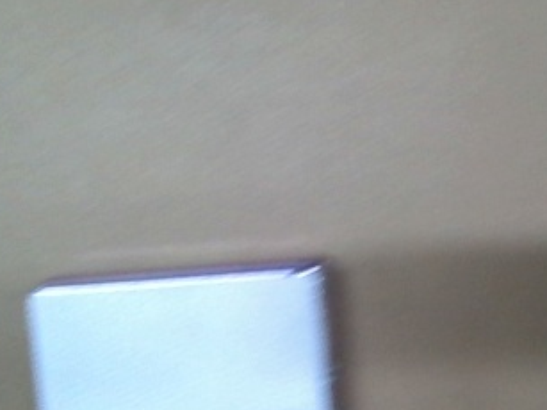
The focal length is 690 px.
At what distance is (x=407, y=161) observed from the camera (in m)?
0.18

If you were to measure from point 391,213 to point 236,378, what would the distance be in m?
0.06

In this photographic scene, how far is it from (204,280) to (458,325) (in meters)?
0.07

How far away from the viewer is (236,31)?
0.19 m

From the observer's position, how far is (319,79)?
181 millimetres

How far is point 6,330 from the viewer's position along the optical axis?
20.5 cm

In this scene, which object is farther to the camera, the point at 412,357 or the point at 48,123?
the point at 48,123

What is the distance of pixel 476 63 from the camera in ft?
0.56

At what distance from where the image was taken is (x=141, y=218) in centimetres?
19.4

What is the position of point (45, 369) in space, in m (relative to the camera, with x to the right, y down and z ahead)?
(-0.058, 0.042, 0.185)

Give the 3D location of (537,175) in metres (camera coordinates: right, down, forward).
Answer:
(0.067, -0.008, 0.168)

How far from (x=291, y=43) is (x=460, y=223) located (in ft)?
0.21

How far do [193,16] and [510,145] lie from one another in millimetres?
90

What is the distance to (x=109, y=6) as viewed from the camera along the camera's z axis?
19.4 centimetres

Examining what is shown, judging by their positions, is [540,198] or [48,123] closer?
[540,198]

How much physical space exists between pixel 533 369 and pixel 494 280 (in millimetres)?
25

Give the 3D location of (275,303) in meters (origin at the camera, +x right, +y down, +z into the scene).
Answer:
(0.001, 0.025, 0.173)

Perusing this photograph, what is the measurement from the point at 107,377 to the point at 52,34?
9.3cm

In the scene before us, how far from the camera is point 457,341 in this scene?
0.17 metres

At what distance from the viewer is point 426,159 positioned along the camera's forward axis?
175 mm
